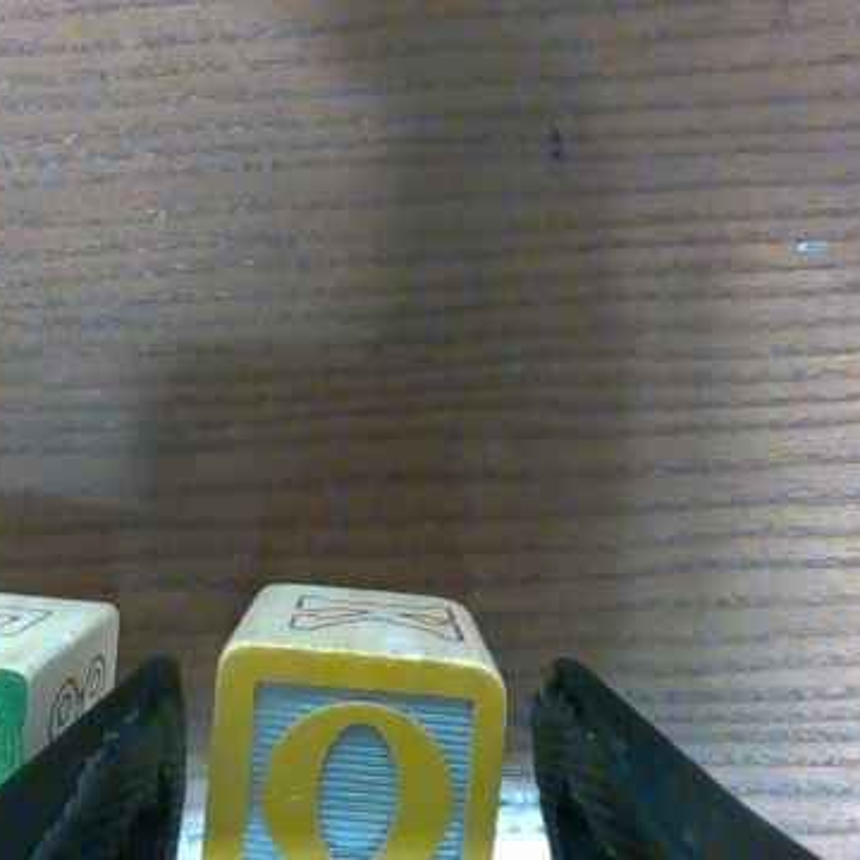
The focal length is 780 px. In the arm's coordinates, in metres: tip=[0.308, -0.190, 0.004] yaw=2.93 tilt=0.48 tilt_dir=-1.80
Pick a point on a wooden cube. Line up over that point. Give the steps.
Wooden cube: at (361, 703)
Going straight down, the gripper lands at: (346, 705)
Gap right in the picture ≈ 0.001 m
Gap up in the picture ≈ 0.006 m
Picture right, in the arm's axes = (cos(yaw), sin(yaw)) = (cos(2.93), sin(2.93)) = (-0.978, 0.210)
Picture up, in the arm's axes = (-sin(yaw), cos(yaw)) = (-0.210, -0.978)
Move = gap right × picture right + gap up × picture up = 0.001 × (-0.978, 0.210) + 0.006 × (-0.210, -0.978) = (-0.002, -0.006) m
Target = tip + move = (0.308, -0.190) + (-0.002, -0.006) = (0.306, -0.196) m
Length of the move = √((-0.002)² + (-0.006)²) = 0.006 m
Lined up already (within 0.02 m)? 0.006 < 0.02, so yes
